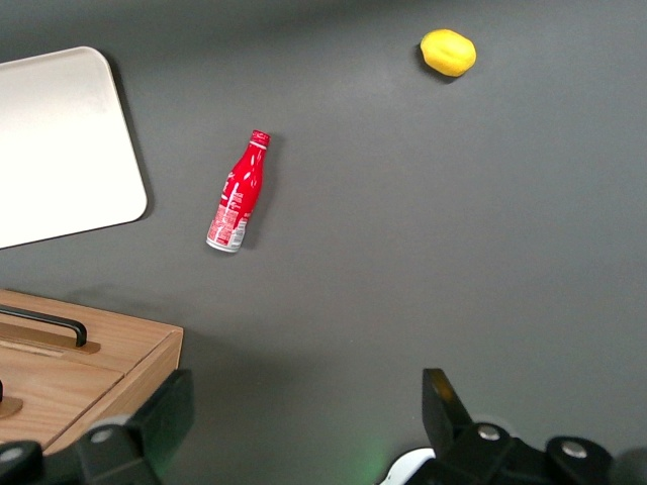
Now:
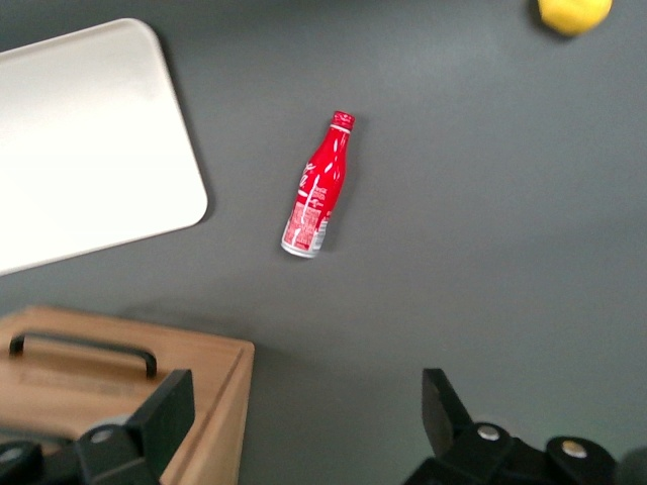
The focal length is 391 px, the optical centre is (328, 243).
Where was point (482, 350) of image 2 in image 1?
[384, 341]
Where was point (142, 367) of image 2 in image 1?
[72, 335]
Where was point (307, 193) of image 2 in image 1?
[228, 197]
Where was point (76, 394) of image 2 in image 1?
[9, 353]
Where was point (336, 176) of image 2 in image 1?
[253, 184]
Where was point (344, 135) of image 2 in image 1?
[260, 151]
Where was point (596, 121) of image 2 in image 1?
[476, 148]
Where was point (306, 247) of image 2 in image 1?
[226, 242]
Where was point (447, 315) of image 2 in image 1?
[353, 309]
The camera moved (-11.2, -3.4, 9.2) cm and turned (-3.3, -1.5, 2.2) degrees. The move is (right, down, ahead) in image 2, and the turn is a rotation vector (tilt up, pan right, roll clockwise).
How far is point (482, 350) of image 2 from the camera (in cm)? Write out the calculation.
Match in image 1: (384, 341)
Lens distortion: small
Corrected for the turn = (384, 341) rotated by (3.3, 1.5, -2.2) degrees = (397, 315)
Parallax in x = 397 - 482 = -85 px
Pixels from centre = 397 - 328 = 69 px
Depth = (focal length * move right - pixels from centre * move ahead) / parallax = (391 * (-11.2) - 69 * 9.2) / (-85) = (-4379.2 - 634.8) / (-85) = -5014 / (-85) = 59.0 cm
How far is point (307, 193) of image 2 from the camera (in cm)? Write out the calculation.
Match in image 1: (228, 197)
Lens distortion: small
Corrected for the turn = (228, 197) rotated by (3.3, 1.5, -2.2) degrees = (236, 178)
Parallax in x = 236 - 307 = -71 px
Pixels from centre = 236 - 328 = -92 px
Depth = (focal length * move right - pixels from centre * move ahead) / parallax = (391 * (-11.2) - (-92) * 9.2) / (-71) = (-4379.2 - (-846.4)) / (-71) = -3532.8 / (-71) = 49.8 cm
